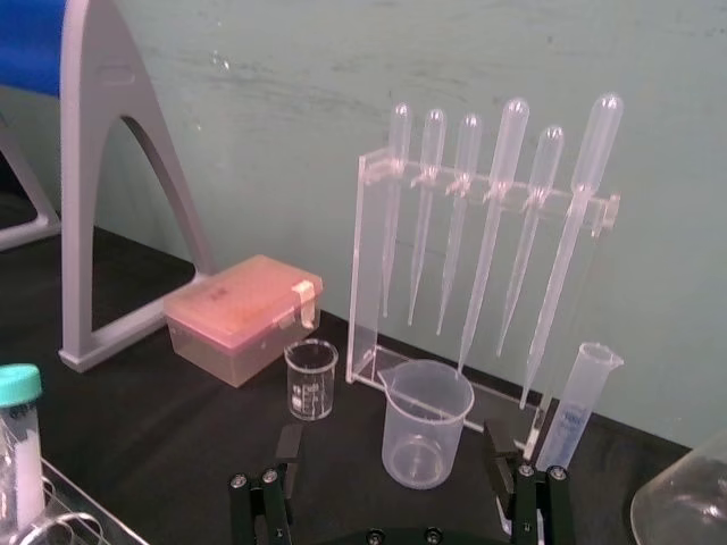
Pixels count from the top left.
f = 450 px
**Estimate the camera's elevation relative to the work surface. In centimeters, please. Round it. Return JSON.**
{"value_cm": 26}

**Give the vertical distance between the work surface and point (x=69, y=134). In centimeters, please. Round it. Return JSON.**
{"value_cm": 18}

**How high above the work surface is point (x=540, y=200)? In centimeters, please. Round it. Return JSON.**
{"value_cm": 18}

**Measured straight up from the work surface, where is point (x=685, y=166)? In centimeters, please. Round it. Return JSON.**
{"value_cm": 15}

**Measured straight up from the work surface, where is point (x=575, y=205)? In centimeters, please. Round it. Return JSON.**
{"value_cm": 18}

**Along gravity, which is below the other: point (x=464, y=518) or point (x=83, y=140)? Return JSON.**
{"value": "point (x=464, y=518)"}

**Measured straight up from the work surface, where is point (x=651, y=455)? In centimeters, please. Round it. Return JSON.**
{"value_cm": 0}

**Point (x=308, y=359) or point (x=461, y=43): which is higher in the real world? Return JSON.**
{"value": "point (x=461, y=43)"}

